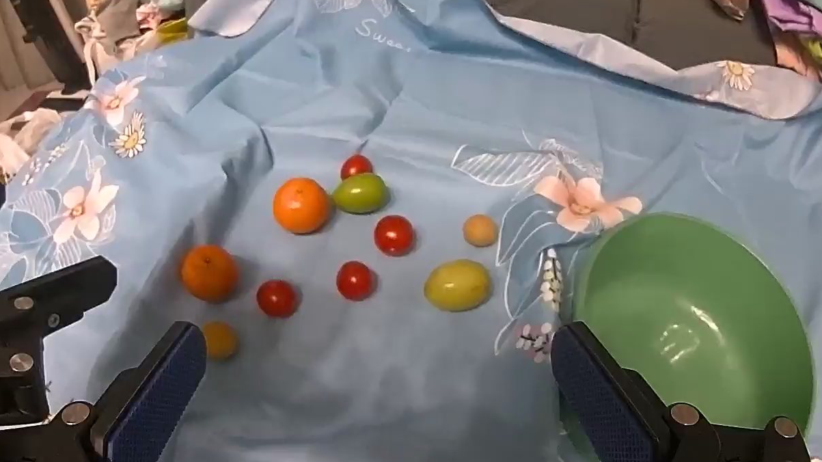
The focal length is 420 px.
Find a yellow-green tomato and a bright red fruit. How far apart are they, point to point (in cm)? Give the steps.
Yellow-green tomato: at (458, 285), depth ≈ 27.8 cm
Bright red fruit: at (352, 279), depth ≈ 29.1 cm
Difference in the image plane ≈ 7.2 cm
Depth difference = 29.1 - 27.8 = 1.3 cm
Straight-line distance = sqrt(difference in the image plane^2 + depth difference^2) = sqrt(7.2^2 + 1.3^2) = 7.3 cm
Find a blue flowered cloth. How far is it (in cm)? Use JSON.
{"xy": [379, 461], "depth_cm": 19.4}
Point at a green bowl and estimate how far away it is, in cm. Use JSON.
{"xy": [672, 294], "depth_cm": 27.0}
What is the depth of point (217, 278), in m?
0.280
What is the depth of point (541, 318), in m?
0.253
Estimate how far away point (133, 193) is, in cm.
36.7
